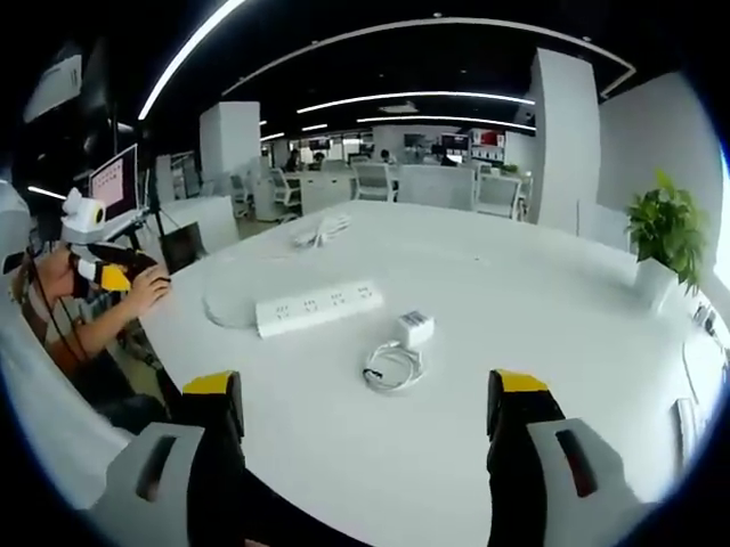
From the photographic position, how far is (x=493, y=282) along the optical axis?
0.457m

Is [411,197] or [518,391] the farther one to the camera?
[411,197]

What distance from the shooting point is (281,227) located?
0.858 meters

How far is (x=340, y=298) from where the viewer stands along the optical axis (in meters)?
0.378

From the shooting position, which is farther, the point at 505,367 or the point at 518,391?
the point at 505,367

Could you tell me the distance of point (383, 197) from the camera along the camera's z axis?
103.49 inches

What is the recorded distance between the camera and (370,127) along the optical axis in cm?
477.5

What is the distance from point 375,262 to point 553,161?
98.69 inches

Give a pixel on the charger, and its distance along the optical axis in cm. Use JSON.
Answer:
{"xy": [415, 328], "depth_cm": 30.0}

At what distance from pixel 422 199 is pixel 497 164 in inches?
171.66

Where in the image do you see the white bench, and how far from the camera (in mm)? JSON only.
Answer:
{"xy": [548, 331], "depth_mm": 306}

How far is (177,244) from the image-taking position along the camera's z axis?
5.017ft

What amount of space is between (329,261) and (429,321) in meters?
0.321

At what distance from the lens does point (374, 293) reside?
392mm

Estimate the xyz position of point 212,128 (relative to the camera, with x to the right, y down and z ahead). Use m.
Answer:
(-3.029, -2.867, 3.424)

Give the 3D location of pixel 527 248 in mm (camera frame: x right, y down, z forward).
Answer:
(502, -73, 623)

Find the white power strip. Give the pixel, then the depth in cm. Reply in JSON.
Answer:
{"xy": [318, 309], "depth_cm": 35.8}

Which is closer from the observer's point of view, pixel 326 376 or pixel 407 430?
pixel 407 430

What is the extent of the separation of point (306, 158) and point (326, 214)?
4.716 metres

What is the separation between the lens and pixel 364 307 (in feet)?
1.261

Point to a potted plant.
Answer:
(663,233)
